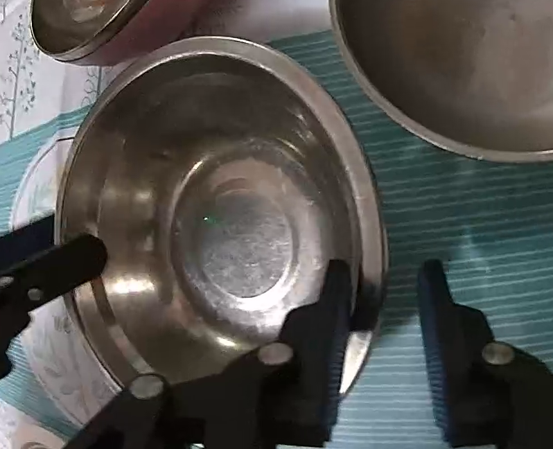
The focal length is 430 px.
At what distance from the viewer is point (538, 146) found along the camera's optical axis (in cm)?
9.0

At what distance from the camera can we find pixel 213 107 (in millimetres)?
162

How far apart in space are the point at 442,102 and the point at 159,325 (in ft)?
0.49

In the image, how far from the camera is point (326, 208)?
15.9 cm

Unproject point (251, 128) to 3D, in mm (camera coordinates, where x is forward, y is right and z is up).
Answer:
(165, -10, 37)

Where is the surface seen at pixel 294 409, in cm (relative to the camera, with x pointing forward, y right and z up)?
(7.5, 0.2, -3.5)

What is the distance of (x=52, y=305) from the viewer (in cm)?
26.5

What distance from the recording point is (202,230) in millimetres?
190

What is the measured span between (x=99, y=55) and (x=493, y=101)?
0.16 m

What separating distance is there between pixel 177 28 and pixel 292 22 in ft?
0.18

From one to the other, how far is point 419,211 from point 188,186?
0.10 metres

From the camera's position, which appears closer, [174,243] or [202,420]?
[202,420]

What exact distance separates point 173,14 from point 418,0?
10.8 centimetres

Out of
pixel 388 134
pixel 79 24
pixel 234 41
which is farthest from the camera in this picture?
pixel 79 24

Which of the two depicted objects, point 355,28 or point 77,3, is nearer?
point 355,28

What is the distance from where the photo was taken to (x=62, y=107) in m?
0.26

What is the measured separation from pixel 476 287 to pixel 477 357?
0.08 meters

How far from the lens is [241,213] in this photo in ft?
0.60

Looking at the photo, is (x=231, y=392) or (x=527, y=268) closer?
(x=231, y=392)

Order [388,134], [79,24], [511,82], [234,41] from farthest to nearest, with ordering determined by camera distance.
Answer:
[79,24] → [388,134] → [234,41] → [511,82]

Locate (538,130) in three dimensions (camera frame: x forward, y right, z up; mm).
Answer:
(97, 71, 25)

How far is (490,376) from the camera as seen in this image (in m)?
0.07

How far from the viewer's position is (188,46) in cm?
14.2
